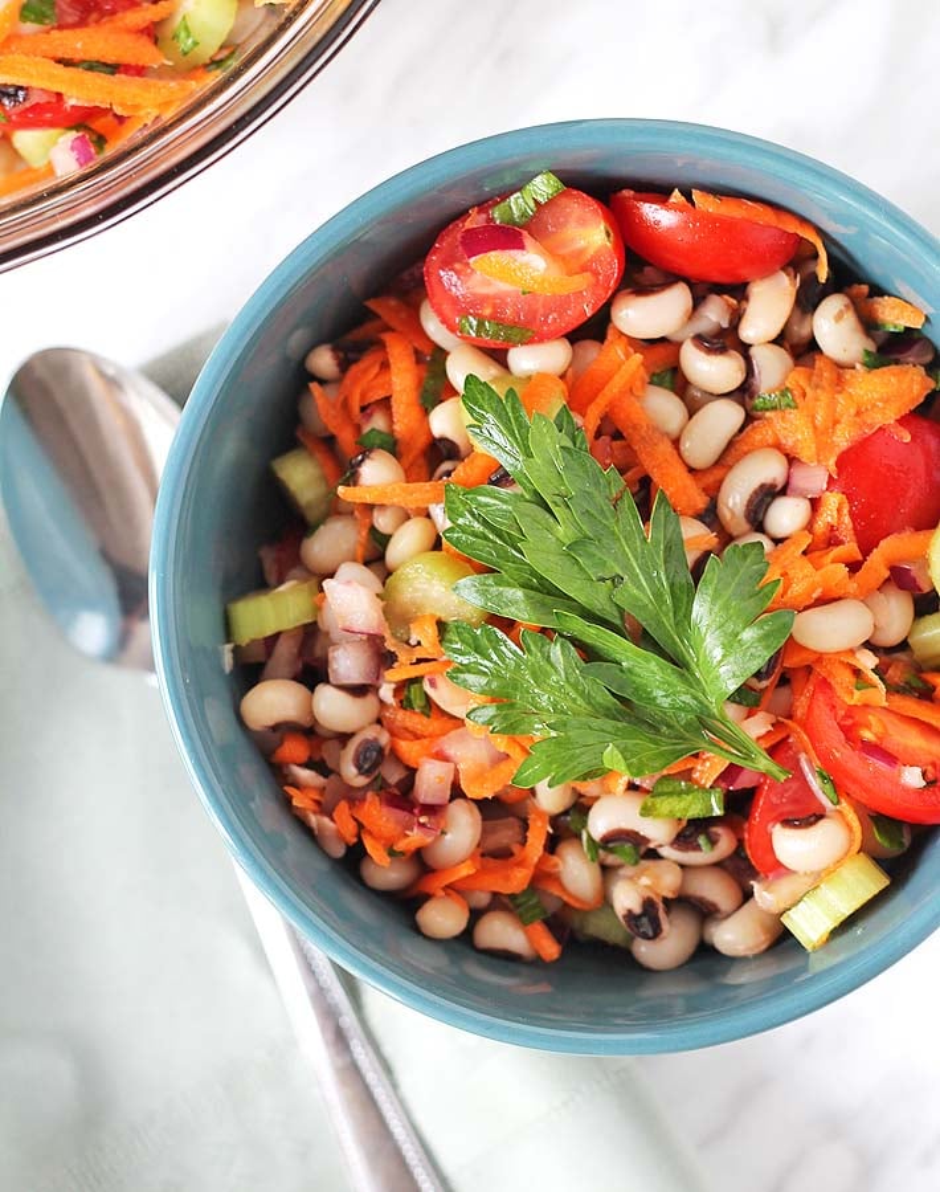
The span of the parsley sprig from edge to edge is 4 cm.
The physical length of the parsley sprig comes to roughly 6 cm.
